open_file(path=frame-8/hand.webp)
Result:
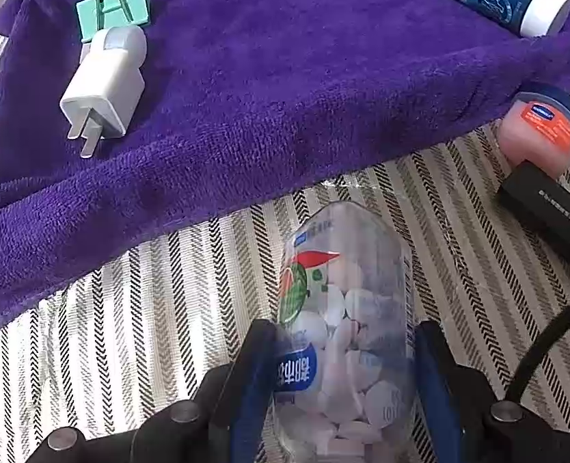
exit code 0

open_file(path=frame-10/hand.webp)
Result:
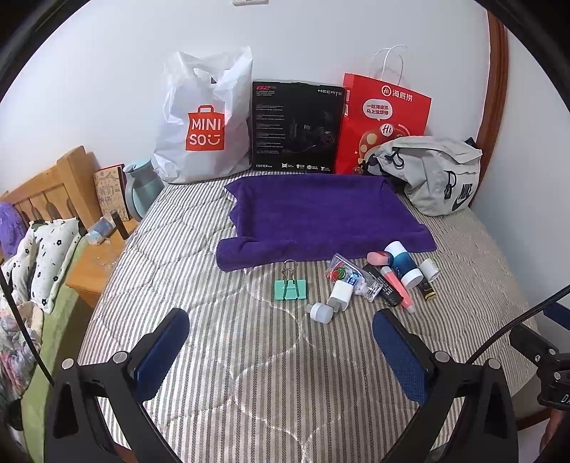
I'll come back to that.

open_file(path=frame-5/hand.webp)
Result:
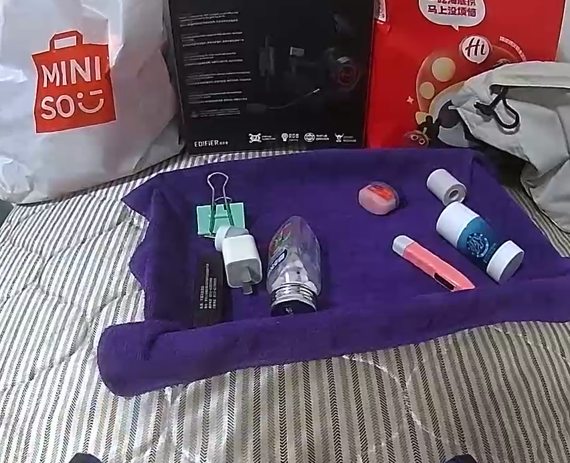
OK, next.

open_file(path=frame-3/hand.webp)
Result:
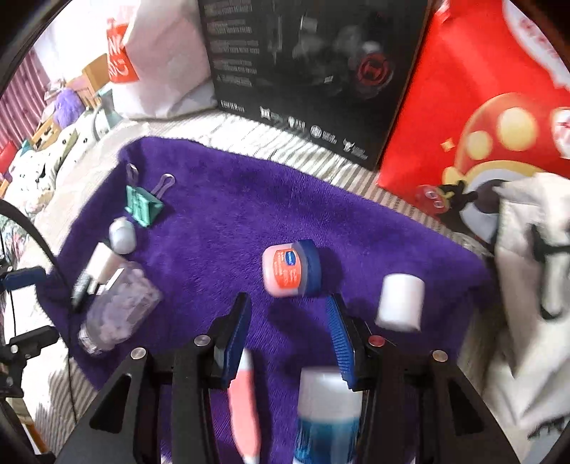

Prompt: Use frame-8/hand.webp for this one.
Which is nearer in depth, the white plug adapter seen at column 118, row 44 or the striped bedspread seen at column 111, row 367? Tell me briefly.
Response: The striped bedspread, by the look of it.

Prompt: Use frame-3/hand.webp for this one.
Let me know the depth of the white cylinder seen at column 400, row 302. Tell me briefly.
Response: Close to 11 centimeters.

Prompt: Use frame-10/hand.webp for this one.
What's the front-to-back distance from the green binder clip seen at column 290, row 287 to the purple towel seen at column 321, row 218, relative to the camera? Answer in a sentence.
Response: That's about 12 centimeters.

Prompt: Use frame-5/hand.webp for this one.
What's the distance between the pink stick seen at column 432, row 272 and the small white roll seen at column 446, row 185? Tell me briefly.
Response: About 12 centimeters.

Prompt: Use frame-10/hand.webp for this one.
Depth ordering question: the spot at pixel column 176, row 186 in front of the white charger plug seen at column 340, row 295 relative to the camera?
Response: Nope.

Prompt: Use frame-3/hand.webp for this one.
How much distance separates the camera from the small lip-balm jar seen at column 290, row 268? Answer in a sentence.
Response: The small lip-balm jar seen at column 290, row 268 sits about 13 centimeters away.

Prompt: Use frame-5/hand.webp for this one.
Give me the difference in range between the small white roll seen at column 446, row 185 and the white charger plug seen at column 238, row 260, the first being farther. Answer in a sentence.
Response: It's 9 centimeters deeper.

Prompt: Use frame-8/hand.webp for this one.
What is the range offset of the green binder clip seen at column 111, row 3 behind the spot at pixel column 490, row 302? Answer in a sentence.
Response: The green binder clip seen at column 111, row 3 sits 7 centimeters further back.

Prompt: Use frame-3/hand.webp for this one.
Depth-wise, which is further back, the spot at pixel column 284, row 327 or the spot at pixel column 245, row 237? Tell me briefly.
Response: the spot at pixel column 245, row 237

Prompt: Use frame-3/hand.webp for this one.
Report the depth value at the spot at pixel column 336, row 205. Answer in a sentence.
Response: I'd estimate 14 centimeters.

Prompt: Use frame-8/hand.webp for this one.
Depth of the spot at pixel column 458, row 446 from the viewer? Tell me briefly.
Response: Somewhere near 7 centimeters.

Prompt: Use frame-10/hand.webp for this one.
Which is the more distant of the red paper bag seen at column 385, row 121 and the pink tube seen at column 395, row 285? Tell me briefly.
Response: The red paper bag, by depth.

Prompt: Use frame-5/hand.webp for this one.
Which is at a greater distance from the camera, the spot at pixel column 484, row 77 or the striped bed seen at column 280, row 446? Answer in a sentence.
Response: The more distant is the spot at pixel column 484, row 77.

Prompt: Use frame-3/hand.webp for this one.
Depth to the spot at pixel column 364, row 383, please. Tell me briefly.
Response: 6 centimeters from the camera.

